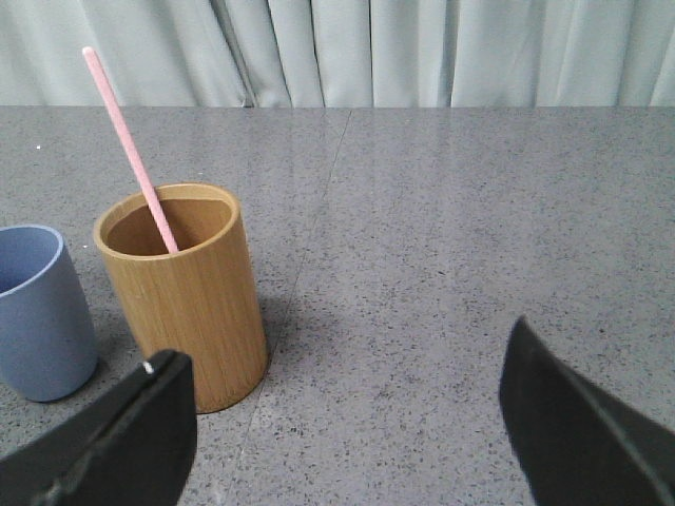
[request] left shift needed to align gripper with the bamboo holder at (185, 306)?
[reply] Yes.
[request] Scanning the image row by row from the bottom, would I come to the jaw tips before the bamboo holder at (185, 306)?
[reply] Yes.
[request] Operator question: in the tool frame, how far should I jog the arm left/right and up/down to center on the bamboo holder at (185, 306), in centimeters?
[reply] Left: 8.8 cm and down: 6.6 cm.
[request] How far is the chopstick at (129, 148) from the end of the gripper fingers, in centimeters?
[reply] 25.0 cm.
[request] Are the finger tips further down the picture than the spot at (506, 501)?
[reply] No.
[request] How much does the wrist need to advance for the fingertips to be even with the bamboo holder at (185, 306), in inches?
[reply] 6.4 in.
